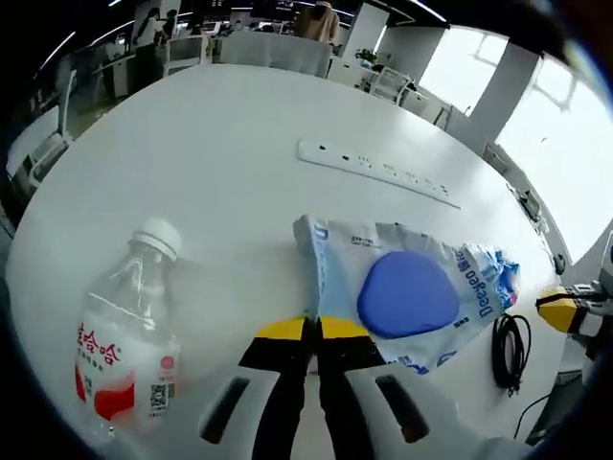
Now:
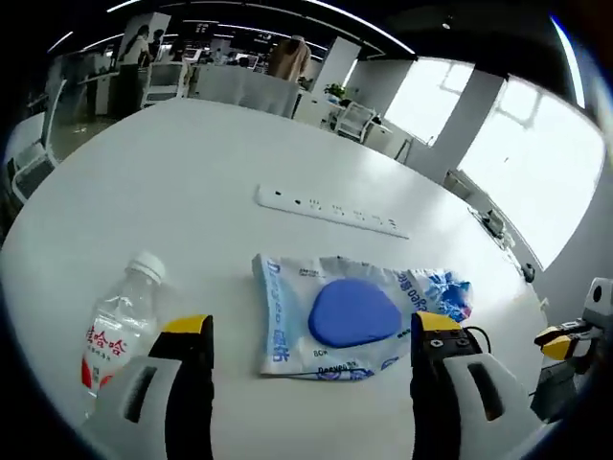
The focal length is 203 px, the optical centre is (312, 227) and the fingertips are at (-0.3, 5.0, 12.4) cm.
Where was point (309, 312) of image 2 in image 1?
[359, 292]
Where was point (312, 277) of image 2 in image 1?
[366, 247]
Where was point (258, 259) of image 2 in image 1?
[303, 222]
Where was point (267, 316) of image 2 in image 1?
[316, 296]
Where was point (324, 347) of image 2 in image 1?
[374, 337]
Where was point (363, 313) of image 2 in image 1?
[420, 296]
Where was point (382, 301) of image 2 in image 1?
[441, 281]
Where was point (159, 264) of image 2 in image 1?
[174, 234]
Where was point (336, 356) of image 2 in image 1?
[387, 348]
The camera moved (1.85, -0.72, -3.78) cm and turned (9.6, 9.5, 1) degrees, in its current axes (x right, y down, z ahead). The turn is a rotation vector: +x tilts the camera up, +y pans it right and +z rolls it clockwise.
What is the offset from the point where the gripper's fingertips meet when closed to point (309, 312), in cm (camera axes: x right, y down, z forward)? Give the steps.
Match in image 1: (359, 292)
Lens distortion: too large to triangulate
Depth by eye ≈ 17.1 cm
Right of the camera ≈ -0.2 cm
Down from the camera ≈ 7.6 cm
From the fingertips = (right, down, depth) − fingertips = (-0.2, 7.6, 17.1) − (-0.3, 5.0, 12.4) = (0.1, 2.6, 4.7) cm
Between the fingers? no
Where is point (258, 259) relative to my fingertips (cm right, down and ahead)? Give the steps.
Match in image 1: (303, 222)
Lens distortion: too large to triangulate
Depth by eye ≈ 16.9 cm
Right of the camera ≈ -4.7 cm
Down from the camera ≈ 2.7 cm
From the fingertips = (right, down, depth) − fingertips = (-4.7, 2.7, 16.9) − (-0.3, 5.0, 12.4) = (-4.4, -2.3, 4.5) cm
Between the fingers? no
